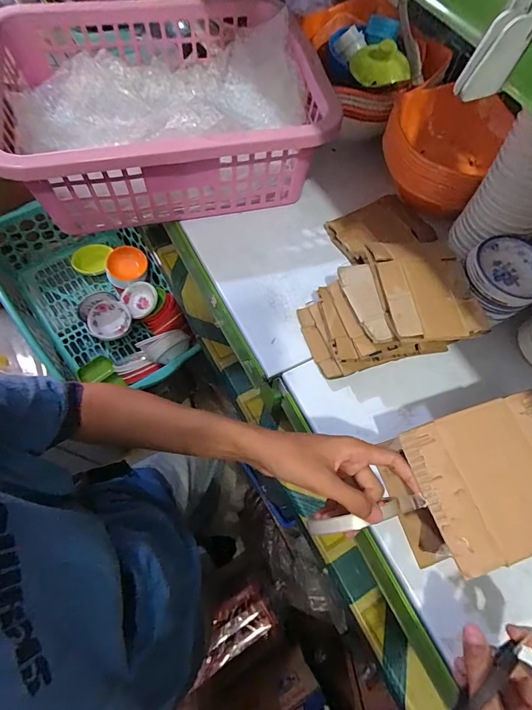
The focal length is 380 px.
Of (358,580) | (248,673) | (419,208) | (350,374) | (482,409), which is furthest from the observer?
(248,673)

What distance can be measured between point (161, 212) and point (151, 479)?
16.63 inches

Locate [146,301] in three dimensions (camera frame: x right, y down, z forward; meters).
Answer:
(-0.282, -0.125, 0.890)

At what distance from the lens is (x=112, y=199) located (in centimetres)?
47.9

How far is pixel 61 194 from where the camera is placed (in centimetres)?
45.4

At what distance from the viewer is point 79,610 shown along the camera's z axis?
303 mm

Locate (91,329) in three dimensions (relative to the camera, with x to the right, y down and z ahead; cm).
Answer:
(-38.2, -5.5, 83.1)

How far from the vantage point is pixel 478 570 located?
0.312m

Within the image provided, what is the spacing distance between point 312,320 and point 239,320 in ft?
0.310

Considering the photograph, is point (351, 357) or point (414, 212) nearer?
point (351, 357)

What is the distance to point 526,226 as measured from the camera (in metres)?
0.461

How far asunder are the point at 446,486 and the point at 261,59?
62.2 cm

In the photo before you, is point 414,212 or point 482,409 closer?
point 482,409

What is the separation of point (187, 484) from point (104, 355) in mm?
344

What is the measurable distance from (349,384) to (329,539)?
0.219m

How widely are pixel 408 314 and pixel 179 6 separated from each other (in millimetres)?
549

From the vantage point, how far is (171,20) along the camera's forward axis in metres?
0.560

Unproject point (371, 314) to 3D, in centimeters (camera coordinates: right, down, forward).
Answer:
(11.4, -4.4, 40.9)

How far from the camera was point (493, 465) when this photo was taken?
0.353m

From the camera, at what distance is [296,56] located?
51.9 cm

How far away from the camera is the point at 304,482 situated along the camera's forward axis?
12.75 inches

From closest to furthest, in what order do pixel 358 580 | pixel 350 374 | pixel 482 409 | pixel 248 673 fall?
1. pixel 482 409
2. pixel 350 374
3. pixel 358 580
4. pixel 248 673

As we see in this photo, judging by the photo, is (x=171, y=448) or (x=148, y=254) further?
(x=148, y=254)
